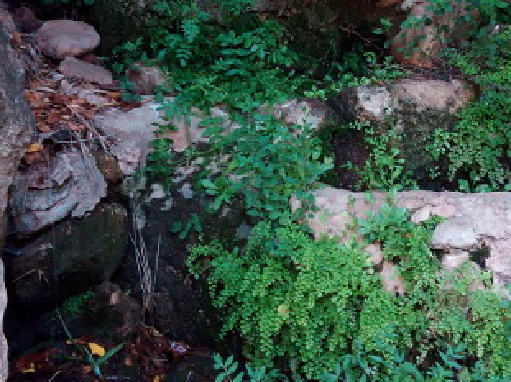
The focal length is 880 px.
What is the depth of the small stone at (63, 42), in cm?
520.5
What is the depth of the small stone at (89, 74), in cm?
503.9
